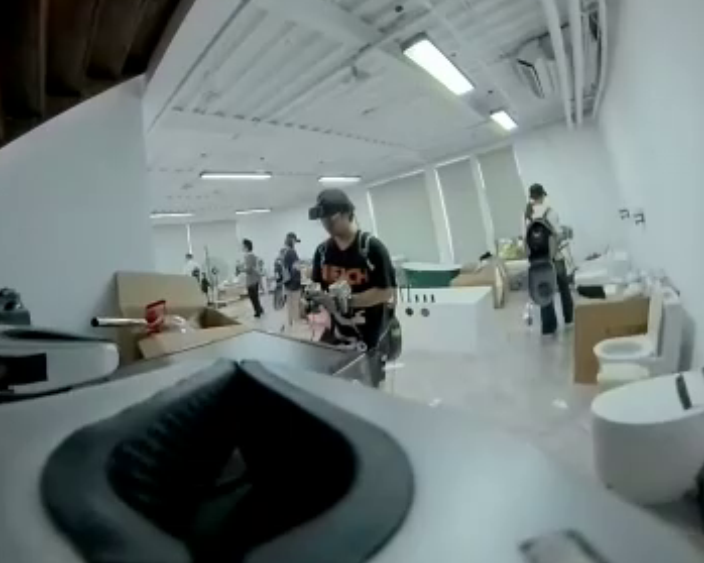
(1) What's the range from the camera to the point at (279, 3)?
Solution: About 1149 mm
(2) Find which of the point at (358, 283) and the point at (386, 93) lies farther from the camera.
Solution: The point at (386, 93)
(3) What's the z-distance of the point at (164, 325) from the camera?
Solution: About 1185 mm
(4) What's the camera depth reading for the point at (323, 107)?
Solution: About 3165 mm
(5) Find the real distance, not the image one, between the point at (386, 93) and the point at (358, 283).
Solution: About 2490 mm
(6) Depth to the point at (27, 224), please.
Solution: About 1014 mm
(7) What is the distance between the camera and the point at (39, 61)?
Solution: About 589 mm
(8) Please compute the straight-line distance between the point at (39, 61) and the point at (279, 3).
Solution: About 1250 mm
